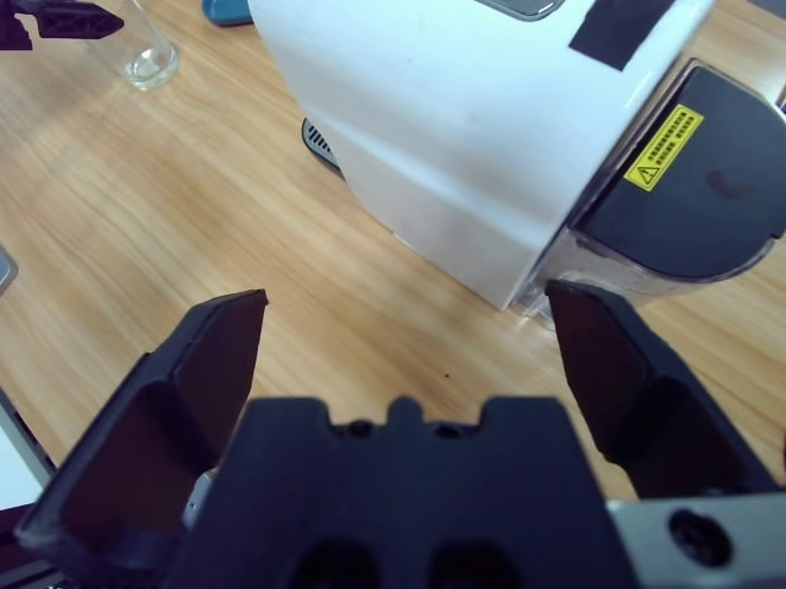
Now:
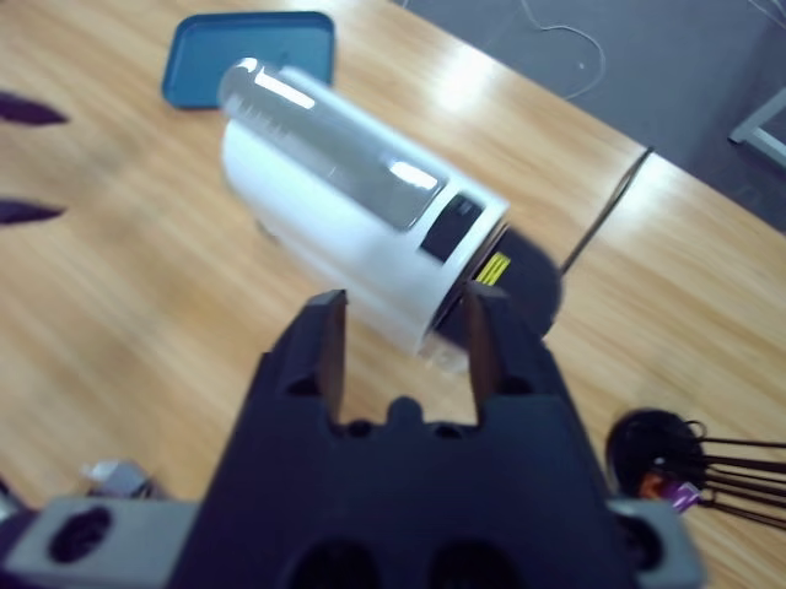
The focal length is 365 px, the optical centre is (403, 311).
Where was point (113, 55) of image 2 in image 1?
out of view
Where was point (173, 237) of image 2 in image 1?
[213, 168]
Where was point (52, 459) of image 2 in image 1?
[82, 417]
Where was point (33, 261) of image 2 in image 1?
[70, 201]
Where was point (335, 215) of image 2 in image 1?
[413, 22]
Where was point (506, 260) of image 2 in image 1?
[697, 117]
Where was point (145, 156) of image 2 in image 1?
[185, 80]
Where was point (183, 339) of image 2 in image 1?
[222, 284]
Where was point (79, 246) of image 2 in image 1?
[115, 182]
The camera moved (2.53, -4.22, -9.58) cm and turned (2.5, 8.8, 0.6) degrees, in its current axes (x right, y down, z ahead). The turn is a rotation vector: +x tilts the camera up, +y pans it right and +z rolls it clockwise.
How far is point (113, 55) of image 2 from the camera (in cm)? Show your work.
In image 1: out of view, so can't triangulate
Depth by eye ~ 52.7 cm
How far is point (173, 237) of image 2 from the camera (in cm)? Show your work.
In image 1: (213, 168)
Lens distortion: small
With the camera's turn undone = (213, 168) rotated by (-2.5, -8.8, -0.6) degrees = (137, 175)
Disparity in y = 175 - 237 = -62 px
Pixels from centre = 175 - 311 = -136 px
Depth = (focal length * move down - pixels from centre * move ahead) / disparity = (365 * (-4.22) - (-136) * (-9.58)) / (-62) = (-1540.3 - 1302.88) / (-62) = -2843.18 / (-62) = 45.9 cm
